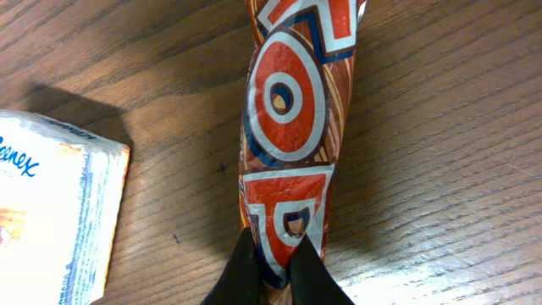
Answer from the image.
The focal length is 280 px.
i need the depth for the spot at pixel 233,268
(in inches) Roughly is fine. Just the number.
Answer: 3
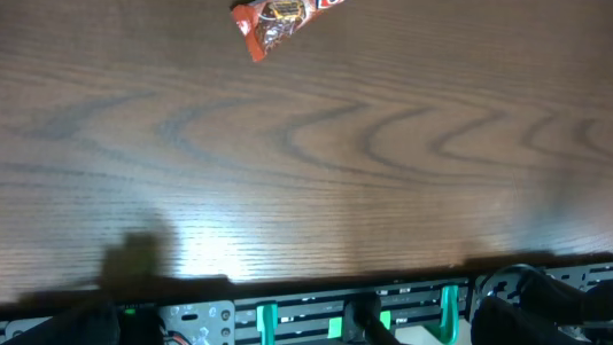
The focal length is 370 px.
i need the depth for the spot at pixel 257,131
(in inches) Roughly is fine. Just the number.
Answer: 15
